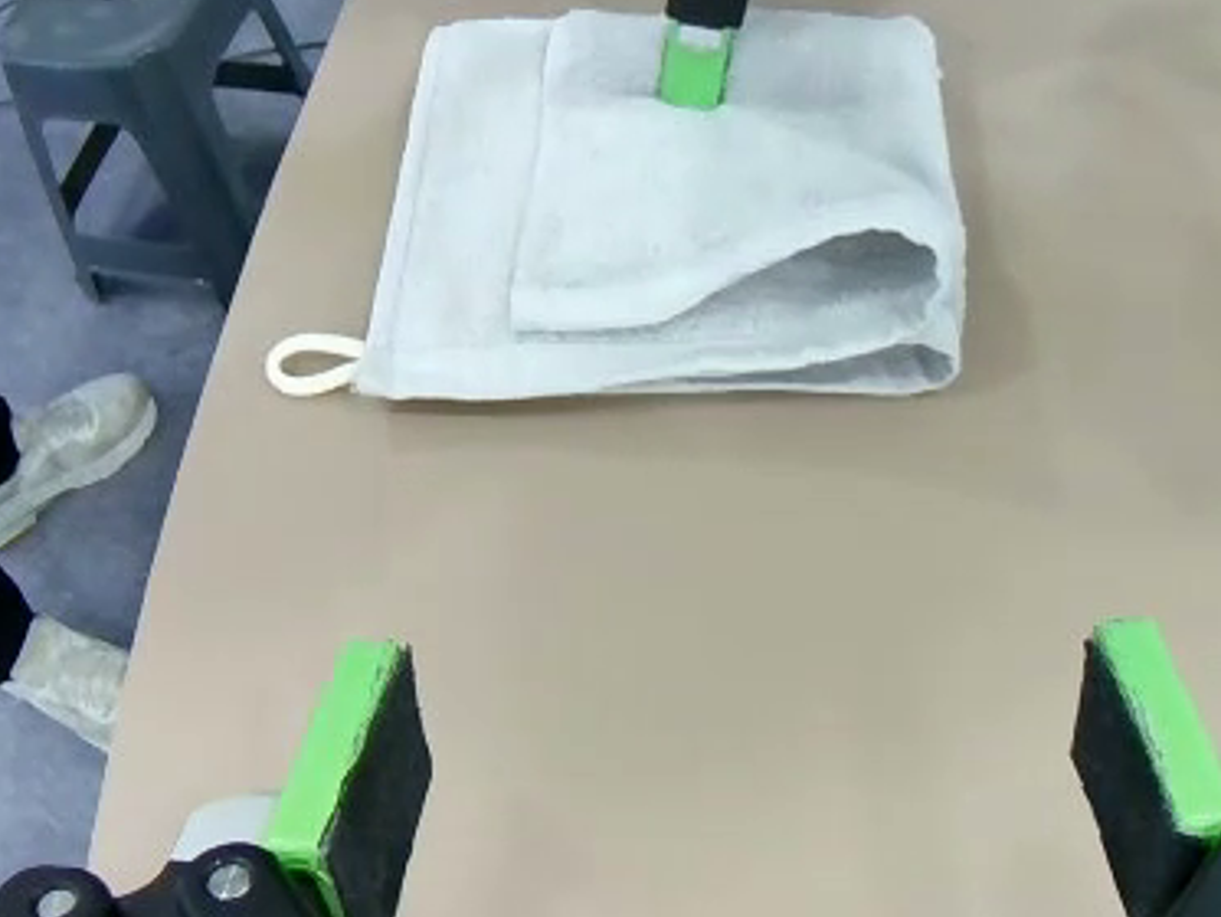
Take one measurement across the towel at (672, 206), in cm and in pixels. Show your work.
Real span: about 20.1 cm
Opposite edges: (397, 206), (957, 206)
Apparent span = 957 - 397 = 560 px
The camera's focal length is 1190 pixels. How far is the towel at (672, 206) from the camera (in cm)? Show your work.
Depth = focal length * real span / apparent span = 1190 * 20.1 / 560 = 42.7 cm
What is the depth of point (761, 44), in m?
0.464
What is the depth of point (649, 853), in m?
0.302
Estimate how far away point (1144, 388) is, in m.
0.392
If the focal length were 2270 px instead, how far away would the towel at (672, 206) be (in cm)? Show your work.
Depth = focal length * real span / apparent span = 2270 * 20.1 / 560 = 81.5 cm
